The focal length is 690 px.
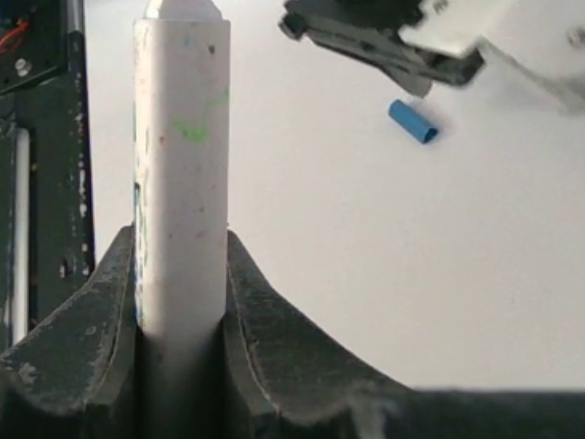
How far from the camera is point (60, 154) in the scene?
49.8 centimetres

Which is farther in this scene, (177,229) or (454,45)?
(454,45)

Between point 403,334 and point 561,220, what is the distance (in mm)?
97

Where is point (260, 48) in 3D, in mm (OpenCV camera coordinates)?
(-24, -120, 481)

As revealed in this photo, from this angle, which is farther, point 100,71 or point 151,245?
point 100,71

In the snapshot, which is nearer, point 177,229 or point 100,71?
point 177,229

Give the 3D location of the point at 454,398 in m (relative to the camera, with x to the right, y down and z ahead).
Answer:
(0.008, 0.009, 0.037)

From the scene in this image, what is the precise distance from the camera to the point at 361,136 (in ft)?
1.398

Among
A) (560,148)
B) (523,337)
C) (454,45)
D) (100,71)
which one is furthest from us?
(100,71)

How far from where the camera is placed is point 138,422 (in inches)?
3.59

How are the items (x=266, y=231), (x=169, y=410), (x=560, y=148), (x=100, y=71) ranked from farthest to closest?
(x=100, y=71)
(x=266, y=231)
(x=560, y=148)
(x=169, y=410)

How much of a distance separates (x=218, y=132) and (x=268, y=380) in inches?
1.22

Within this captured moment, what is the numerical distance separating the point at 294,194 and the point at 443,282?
10.2 cm

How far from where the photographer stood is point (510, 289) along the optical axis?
363mm

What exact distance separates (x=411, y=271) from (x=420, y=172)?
2.34 inches

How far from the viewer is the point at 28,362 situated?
7.6 cm

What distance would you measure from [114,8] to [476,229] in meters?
0.347

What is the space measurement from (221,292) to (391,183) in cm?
32.1

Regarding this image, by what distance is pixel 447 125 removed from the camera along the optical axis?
410mm

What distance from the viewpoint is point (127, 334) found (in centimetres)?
8.9

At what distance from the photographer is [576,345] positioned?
0.344 meters

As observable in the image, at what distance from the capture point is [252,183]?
43.6 cm

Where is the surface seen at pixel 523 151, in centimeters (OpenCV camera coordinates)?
(12.1, -3.8, 39.0)
